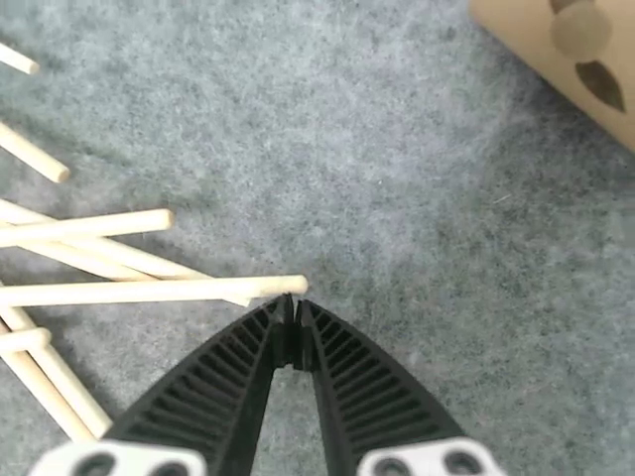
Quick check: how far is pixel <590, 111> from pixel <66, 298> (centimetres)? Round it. Best guess: 15 cm.
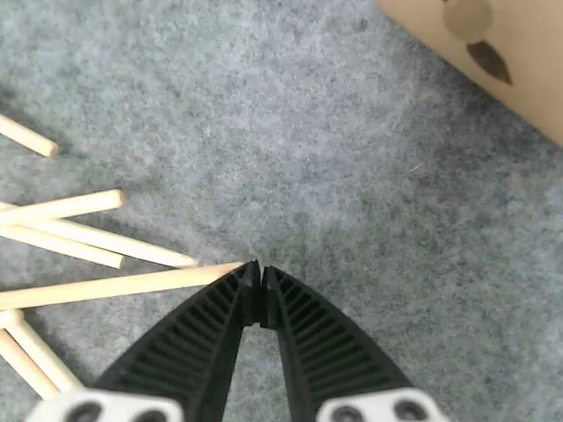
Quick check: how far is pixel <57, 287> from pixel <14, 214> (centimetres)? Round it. Best guess: 3 cm.
